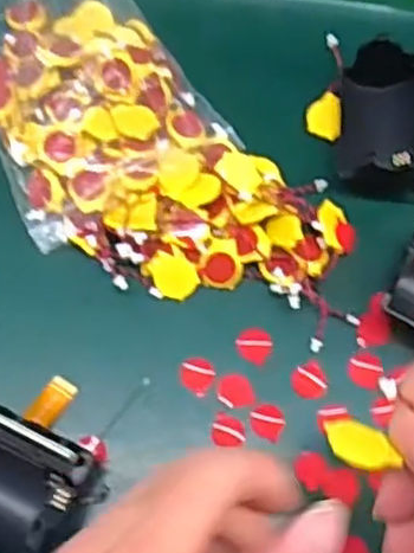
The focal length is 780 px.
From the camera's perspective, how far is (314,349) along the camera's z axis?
0.372 metres

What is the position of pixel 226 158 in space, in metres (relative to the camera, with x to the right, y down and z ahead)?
(0.010, -0.058, 0.390)

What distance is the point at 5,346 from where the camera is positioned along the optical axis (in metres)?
0.382

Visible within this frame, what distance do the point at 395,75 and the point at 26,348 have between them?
0.233 m

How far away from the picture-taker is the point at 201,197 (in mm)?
379

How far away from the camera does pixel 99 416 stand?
1.182 ft

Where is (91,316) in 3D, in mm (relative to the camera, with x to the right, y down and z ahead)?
(-56, 20, 383)

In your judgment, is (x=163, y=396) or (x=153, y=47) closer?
(x=163, y=396)

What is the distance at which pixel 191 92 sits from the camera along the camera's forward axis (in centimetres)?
40.0

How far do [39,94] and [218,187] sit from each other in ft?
0.344

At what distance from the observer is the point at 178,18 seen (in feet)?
1.401

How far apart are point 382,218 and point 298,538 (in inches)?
8.97

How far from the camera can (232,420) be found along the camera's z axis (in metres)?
0.360

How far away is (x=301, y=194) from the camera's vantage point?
395 millimetres

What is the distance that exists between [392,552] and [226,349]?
0.134 metres

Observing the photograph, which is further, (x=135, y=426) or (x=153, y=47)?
(x=153, y=47)

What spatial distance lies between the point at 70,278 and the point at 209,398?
0.303 feet

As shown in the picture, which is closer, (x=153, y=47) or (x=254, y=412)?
(x=254, y=412)

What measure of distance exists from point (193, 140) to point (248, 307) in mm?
87

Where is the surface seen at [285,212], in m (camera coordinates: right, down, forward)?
(0.038, -0.031, 0.382)

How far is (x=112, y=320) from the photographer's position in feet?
1.248
